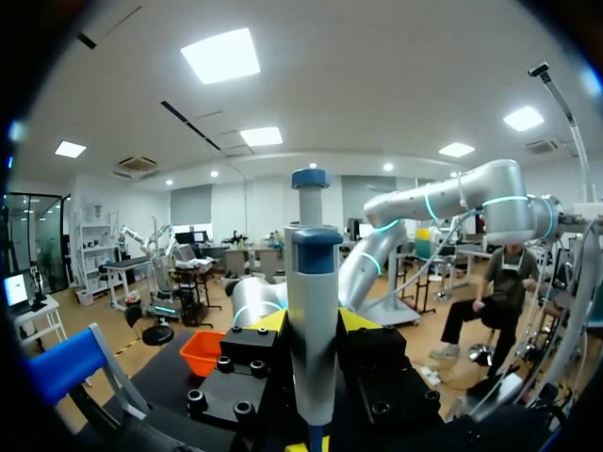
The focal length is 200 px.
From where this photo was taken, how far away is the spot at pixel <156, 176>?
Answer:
approximately 3.4 meters
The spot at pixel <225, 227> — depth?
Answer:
approximately 5.2 meters
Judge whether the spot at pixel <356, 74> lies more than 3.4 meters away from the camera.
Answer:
no
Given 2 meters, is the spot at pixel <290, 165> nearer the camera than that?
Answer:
no
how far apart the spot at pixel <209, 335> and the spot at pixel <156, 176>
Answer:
approximately 4.5 meters
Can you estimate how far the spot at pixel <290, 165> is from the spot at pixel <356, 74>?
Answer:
approximately 2.9 meters
